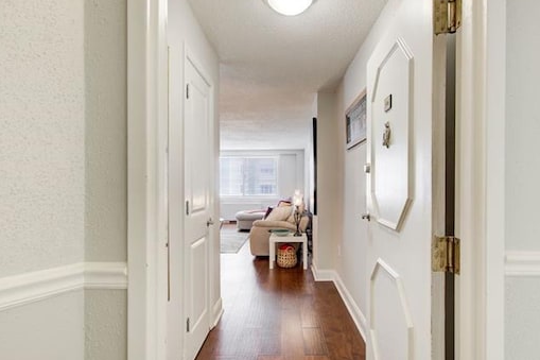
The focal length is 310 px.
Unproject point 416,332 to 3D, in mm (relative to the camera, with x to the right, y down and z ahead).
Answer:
(515, 536, 1047)

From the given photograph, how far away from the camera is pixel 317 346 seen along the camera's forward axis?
2180 mm

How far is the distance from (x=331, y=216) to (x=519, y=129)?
282 cm

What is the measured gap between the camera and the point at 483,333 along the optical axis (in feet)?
2.61

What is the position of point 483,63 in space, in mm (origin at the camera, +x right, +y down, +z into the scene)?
(571, -311, 797)

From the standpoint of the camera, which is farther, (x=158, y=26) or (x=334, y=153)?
(x=334, y=153)

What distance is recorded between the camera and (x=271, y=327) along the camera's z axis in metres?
2.51

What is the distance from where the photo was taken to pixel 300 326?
251 cm

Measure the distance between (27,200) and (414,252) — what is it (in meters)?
1.16

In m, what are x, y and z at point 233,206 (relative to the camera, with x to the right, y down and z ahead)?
(-1.13, 0.86, 9.99)

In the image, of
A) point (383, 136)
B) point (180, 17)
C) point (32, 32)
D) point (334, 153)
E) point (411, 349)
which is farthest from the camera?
point (334, 153)

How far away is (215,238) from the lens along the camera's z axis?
266 cm

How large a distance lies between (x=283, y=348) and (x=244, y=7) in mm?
2278

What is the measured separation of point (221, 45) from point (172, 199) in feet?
4.55

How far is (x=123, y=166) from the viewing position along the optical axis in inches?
35.8

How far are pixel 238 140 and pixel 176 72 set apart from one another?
5.93 metres

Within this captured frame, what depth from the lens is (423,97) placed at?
1.00m

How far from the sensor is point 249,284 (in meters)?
3.66

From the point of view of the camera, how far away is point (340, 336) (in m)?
2.33

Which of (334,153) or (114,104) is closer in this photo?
(114,104)

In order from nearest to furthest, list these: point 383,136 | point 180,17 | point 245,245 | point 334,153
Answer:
point 383,136 → point 180,17 → point 334,153 → point 245,245

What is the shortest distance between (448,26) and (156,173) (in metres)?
0.98
